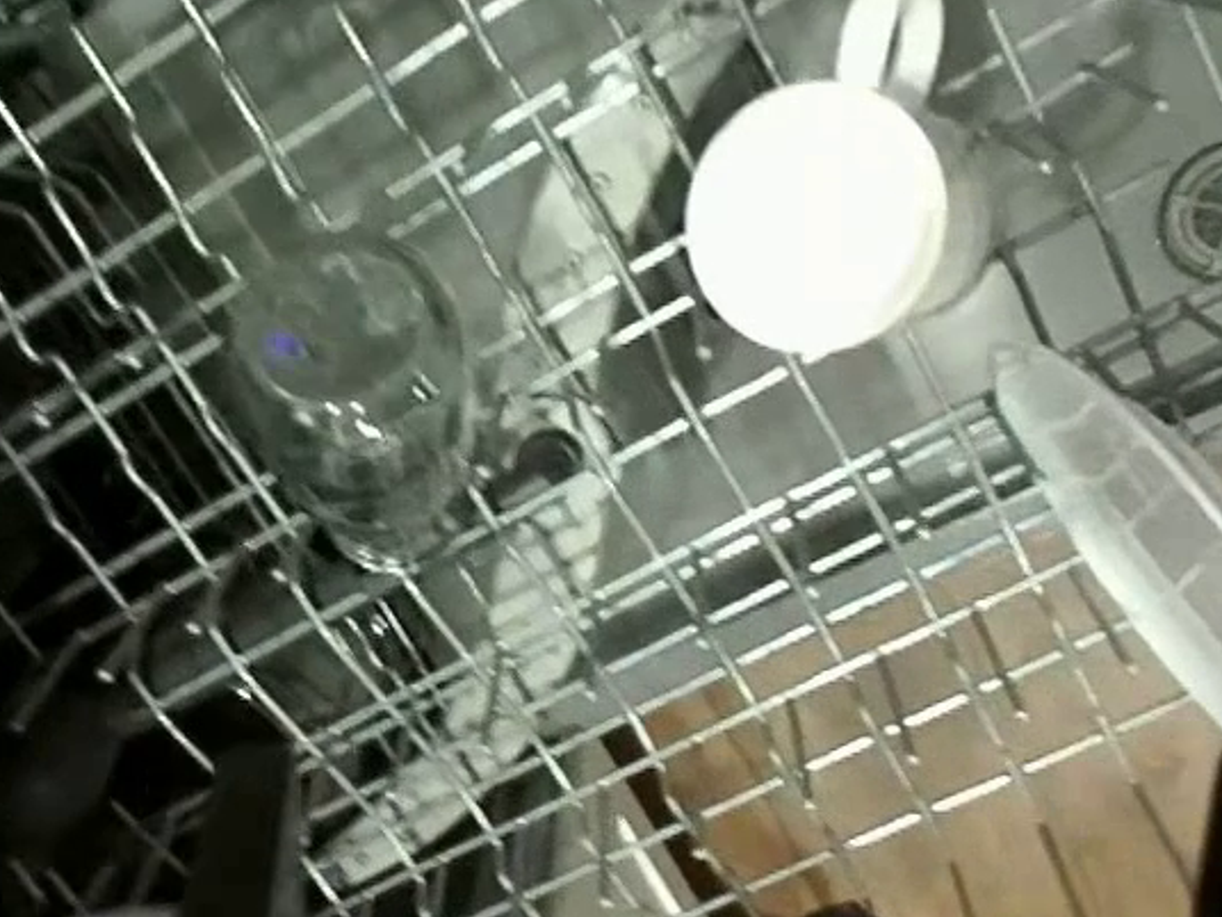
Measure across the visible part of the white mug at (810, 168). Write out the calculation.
Real span ≈ 8.6 cm
Opposite edges: (686, 198), (961, 133)
Span in the image = √((961 - 686)² + (198 - 133)²) = 283 px
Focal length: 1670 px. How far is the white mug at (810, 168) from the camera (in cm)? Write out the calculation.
Depth = focal length × real span / span in the image = 1670 × 8.6 / 283 = 50.7 cm
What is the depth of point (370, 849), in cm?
76.6
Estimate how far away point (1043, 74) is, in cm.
58.6
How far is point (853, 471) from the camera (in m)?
0.633
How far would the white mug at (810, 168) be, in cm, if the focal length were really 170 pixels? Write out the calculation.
Depth = focal length × real span / span in the image = 170 × 8.6 / 283 = 5.2 cm
